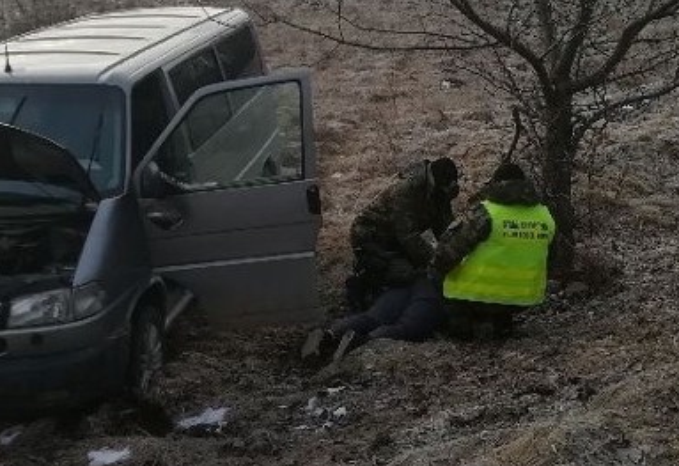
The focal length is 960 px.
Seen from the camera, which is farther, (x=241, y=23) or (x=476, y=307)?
(x=241, y=23)

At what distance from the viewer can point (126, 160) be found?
5.37 meters

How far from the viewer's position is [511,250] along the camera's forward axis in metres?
5.54

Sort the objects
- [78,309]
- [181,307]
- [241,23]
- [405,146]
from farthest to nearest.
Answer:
[405,146], [241,23], [181,307], [78,309]

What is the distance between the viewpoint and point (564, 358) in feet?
17.1

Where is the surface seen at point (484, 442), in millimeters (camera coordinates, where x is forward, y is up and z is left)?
(4292, -915, -631)

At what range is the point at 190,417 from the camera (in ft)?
16.8

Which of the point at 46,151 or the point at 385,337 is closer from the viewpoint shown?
the point at 46,151

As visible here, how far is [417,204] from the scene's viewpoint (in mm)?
6130

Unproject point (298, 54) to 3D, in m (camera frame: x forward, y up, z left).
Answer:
(17.78, 3.31, 0.76)

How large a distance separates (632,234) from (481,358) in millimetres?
2406

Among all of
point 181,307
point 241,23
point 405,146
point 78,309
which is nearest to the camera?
point 78,309

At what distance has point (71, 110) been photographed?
5.54m

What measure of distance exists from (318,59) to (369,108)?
4101mm

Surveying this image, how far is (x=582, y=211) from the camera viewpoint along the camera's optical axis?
7728 millimetres

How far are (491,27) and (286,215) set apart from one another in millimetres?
1605

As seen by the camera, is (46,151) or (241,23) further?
(241,23)

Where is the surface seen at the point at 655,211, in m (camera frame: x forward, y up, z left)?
(7.71, 0.17, -2.43)

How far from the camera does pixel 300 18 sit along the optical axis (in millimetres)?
22588

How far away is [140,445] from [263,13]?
9.38ft

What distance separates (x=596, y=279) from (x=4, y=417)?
3.77 m

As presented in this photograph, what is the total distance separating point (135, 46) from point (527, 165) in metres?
3.58

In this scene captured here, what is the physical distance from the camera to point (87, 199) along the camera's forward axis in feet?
16.7
